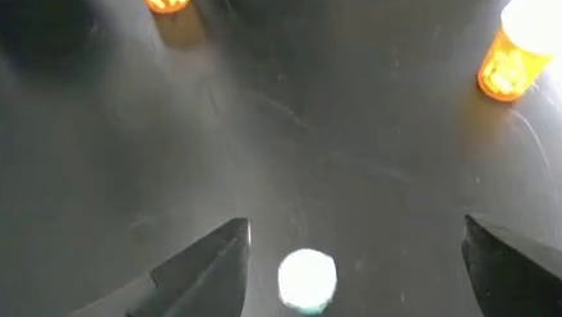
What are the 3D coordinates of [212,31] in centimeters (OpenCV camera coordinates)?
(-5.6, -10.6, 35.8)

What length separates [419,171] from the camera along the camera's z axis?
0.934ft

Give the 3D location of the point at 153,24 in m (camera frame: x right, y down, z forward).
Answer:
(-0.106, -0.113, 0.367)

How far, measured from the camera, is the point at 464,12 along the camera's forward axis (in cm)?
34.9

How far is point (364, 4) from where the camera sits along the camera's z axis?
1.182 feet

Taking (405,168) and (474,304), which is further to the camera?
(405,168)

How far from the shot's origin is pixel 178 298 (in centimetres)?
6.7

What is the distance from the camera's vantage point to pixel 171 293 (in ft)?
0.223

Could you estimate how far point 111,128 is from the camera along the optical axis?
0.322m

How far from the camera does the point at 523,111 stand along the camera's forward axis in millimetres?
300

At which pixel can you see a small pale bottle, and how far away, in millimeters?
(307, 281), 196 millimeters

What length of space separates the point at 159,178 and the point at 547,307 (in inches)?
10.47

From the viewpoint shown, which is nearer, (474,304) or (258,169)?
(474,304)

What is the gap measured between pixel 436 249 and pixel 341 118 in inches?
4.57

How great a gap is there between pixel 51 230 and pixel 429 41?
12.32 inches

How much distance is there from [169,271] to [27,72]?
0.342 m

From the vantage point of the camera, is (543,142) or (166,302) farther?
(543,142)

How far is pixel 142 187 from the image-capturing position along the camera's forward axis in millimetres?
297
